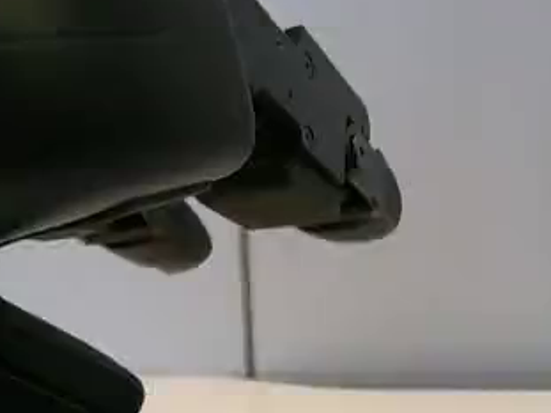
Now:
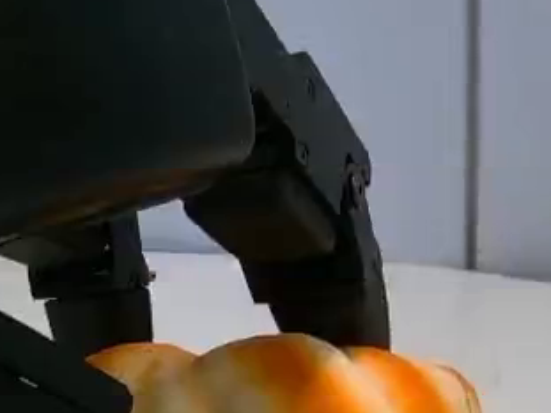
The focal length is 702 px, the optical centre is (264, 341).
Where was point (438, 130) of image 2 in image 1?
[222, 274]
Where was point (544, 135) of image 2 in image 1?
[299, 280]
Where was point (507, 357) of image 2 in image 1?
out of view
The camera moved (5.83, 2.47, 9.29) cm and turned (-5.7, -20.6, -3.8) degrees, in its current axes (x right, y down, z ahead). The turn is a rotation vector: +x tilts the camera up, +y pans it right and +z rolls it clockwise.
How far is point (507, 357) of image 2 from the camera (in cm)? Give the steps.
Match in image 1: out of view, so can't triangulate
Estimated depth: about 31.4 cm
